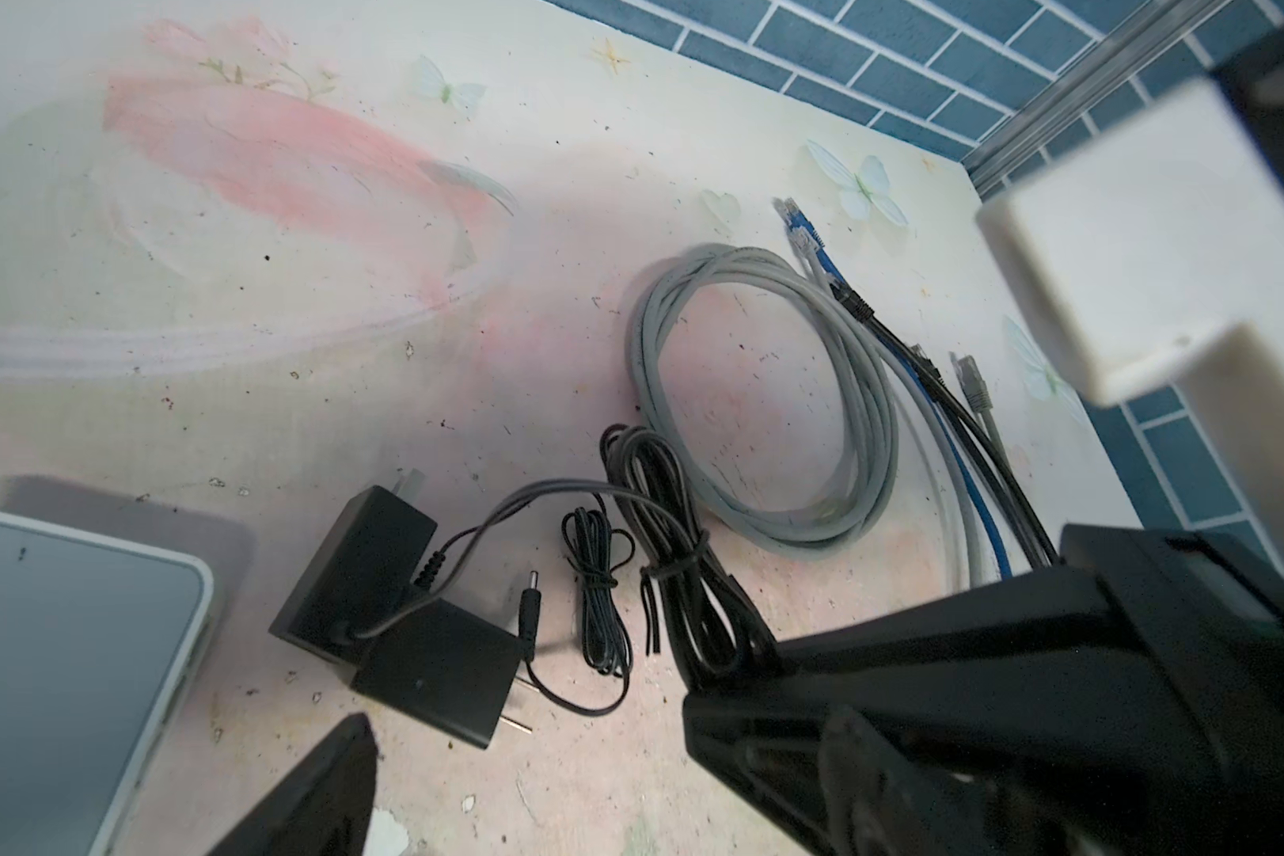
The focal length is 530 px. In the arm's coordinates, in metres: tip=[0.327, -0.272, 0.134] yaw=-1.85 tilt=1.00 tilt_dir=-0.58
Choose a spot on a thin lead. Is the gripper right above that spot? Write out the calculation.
Thin lead: pixel (596, 589)
Going straight down, the gripper lands at: (459, 725)
Gap right in the image: about 0.057 m
Gap up in the image: about 0.048 m
Image right, in the arm's axes = (cos(yaw), sin(yaw)) = (cos(-1.85), sin(-1.85)) = (-0.276, -0.961)
Image up, in the arm's axes = (-sin(yaw), cos(yaw)) = (0.961, -0.276)
Move = gap right * image right + gap up * image up = 0.057 * (-0.276, -0.961) + 0.048 * (0.961, -0.276) = (0.030, -0.068) m
Target = tip + move = (0.327, -0.272) + (0.030, -0.068) = (0.357, -0.340) m
Length of the move = sqrt(0.030^2 + (-0.068)^2) = 0.074 m
Lined up (within 0.02 m)? 0.074 >= 0.02, so no
